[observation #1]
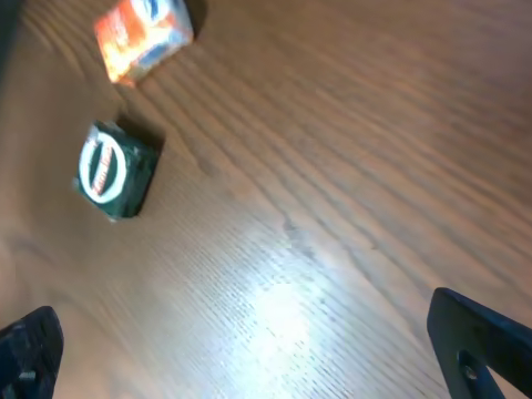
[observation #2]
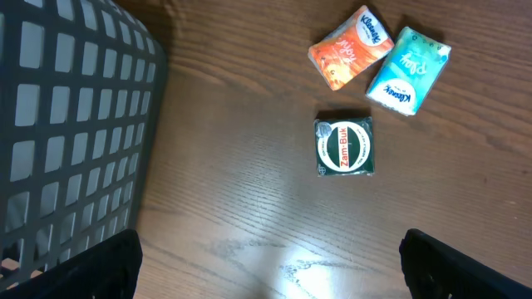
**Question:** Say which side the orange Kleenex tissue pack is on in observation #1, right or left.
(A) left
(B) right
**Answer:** A

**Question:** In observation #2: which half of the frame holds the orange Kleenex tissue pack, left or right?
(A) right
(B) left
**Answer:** A

